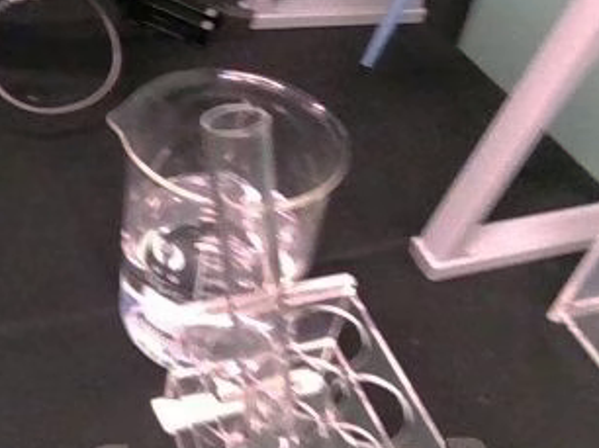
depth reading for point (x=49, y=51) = 0.536 m
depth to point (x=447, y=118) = 0.584 m
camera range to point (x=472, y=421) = 0.383 m
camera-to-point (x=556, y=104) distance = 0.386 m
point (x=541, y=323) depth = 0.441 m
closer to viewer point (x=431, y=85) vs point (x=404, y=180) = point (x=404, y=180)
